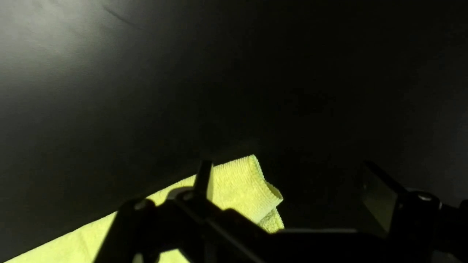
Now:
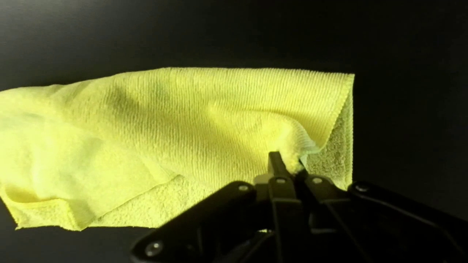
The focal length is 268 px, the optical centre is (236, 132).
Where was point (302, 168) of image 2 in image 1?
on the gripper
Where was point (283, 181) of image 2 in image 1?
on the gripper
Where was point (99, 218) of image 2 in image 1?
out of view
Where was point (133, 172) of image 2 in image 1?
out of view
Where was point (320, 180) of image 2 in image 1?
on the gripper
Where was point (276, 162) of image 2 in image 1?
on the gripper
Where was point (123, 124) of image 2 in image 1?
out of view
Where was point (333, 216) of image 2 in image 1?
on the gripper
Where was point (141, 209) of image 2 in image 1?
out of view
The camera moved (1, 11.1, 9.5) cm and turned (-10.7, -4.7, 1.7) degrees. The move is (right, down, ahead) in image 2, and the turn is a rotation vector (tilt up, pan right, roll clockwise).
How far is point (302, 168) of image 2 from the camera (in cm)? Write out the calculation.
Match in image 1: it moves with the camera, so can't triangulate
Depth by eye ≈ 14.5 cm
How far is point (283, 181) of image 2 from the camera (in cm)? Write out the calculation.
Match in image 1: it moves with the camera, so can't triangulate
Depth by eye ≈ 12.9 cm
